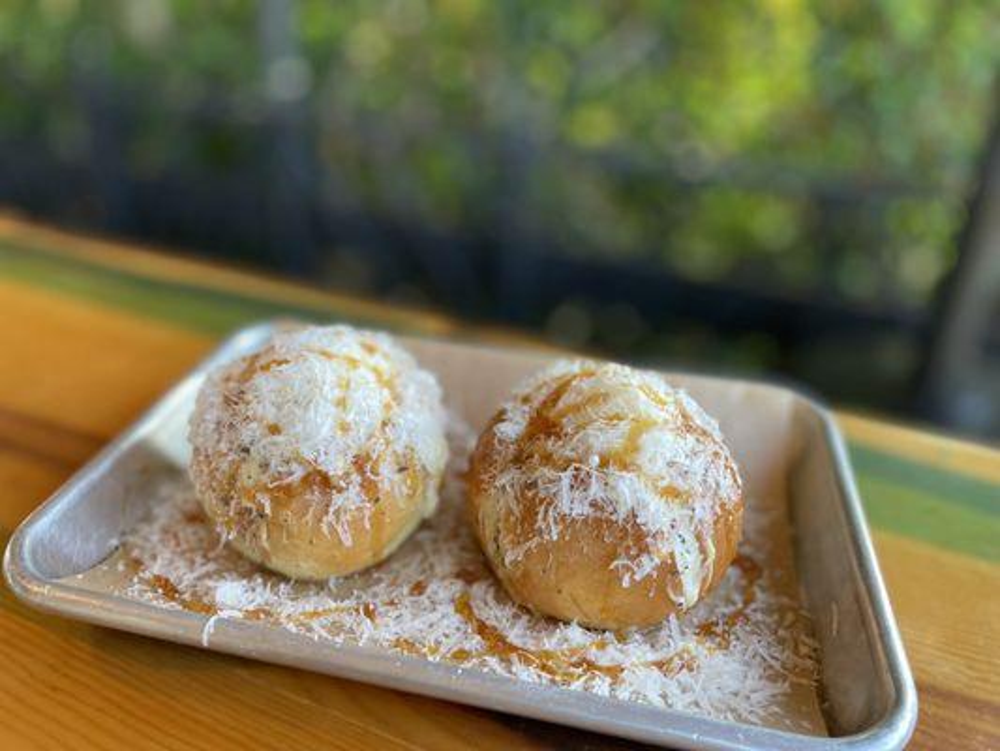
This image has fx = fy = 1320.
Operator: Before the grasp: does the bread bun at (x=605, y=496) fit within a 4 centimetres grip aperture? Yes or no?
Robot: No.
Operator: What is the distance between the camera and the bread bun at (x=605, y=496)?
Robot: 385 millimetres.
